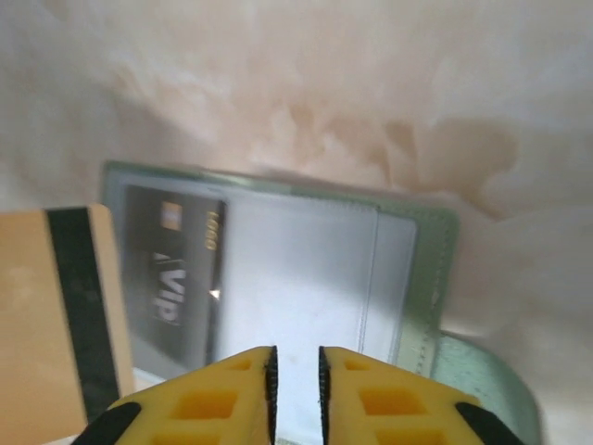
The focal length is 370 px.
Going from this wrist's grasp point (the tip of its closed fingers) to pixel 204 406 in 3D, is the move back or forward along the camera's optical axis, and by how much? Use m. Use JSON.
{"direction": "back", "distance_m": 0.022}

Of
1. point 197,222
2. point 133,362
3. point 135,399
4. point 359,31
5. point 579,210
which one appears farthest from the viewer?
point 133,362

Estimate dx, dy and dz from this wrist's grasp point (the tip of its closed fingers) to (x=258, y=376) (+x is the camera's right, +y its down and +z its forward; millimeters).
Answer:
(-8, -5, -20)

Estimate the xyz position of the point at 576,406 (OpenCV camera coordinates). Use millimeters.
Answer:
(83, 53, 107)

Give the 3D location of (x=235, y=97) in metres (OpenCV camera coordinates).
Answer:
(-0.024, -0.051, 0.145)

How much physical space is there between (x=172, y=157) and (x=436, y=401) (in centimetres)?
14.0

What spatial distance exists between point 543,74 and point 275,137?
8.7 cm

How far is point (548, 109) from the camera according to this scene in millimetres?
102

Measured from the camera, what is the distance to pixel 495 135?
10.8 centimetres

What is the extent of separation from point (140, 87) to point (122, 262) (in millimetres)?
81

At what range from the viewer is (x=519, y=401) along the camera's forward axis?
0.113 meters

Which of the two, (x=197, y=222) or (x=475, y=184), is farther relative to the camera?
(x=197, y=222)

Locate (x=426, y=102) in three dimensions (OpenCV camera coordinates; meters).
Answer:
(0.041, -0.039, 0.115)

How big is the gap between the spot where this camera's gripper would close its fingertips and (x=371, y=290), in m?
0.044

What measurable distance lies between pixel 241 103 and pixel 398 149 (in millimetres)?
65

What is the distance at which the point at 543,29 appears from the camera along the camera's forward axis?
10.1 cm

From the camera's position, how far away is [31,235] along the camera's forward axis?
0.377 feet

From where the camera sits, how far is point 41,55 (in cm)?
19.2

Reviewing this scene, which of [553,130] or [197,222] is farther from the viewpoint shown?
[197,222]

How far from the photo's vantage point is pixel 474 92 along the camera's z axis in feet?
0.359

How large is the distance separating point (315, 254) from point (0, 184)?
20.9cm

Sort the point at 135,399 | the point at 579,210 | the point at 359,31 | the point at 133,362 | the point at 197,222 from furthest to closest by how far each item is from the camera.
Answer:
the point at 133,362 → the point at 197,222 → the point at 359,31 → the point at 579,210 → the point at 135,399

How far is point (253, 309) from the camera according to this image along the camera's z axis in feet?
0.472

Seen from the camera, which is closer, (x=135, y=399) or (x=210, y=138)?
(x=135, y=399)

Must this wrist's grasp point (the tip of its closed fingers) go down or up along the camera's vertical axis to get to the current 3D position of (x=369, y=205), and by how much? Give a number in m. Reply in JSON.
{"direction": "up", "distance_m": 0.043}

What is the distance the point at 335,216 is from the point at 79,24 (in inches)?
6.34

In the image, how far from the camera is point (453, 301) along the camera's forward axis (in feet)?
0.388
